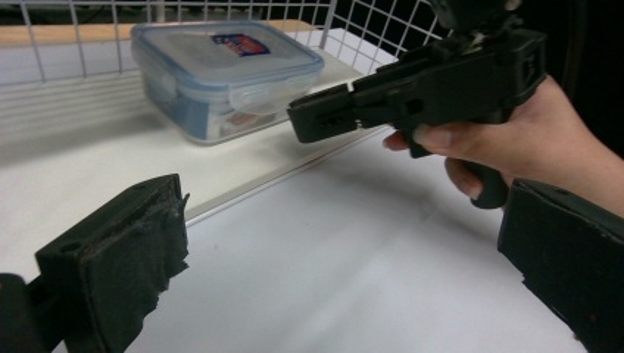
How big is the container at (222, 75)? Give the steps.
Real size ~ 12.9 cm
Edge pixels: (144, 85), (319, 78)
Apparent size = sqrt((319 - 144)**2 + (85 - 78)**2) = 175 px
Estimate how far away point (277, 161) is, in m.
0.235
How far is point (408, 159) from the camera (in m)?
0.308
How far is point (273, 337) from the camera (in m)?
0.154
